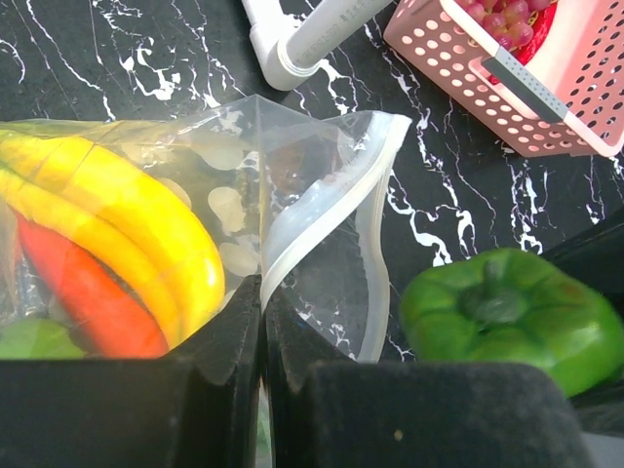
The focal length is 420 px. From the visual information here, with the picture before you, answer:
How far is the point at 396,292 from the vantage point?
0.382 metres

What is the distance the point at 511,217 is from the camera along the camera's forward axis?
0.435 meters

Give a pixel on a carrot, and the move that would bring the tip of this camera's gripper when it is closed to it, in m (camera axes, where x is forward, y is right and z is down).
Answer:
(93, 292), offset (0.095, -0.115, 0.017)

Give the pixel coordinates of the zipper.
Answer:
[328, 207]

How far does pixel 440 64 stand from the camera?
0.363m

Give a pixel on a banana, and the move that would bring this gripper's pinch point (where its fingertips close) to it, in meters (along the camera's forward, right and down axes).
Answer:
(126, 215), offset (0.082, -0.087, -0.029)

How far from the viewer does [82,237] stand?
23.3cm

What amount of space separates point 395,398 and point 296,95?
0.333 metres

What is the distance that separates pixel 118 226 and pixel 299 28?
0.538ft

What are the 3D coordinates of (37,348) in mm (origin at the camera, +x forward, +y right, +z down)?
(233, -163, 68)

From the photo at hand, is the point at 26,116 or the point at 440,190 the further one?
the point at 440,190

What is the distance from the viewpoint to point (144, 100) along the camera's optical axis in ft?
0.962

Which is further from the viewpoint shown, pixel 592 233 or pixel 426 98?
pixel 426 98

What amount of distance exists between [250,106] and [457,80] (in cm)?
18.0

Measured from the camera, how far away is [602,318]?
149 millimetres

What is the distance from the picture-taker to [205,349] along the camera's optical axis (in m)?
0.082

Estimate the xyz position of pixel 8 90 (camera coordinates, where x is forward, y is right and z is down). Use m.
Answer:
(0.258, -0.200, -0.095)

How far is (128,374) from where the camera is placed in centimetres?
3.1

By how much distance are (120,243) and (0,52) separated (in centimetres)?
15.7

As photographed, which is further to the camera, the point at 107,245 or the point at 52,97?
the point at 52,97
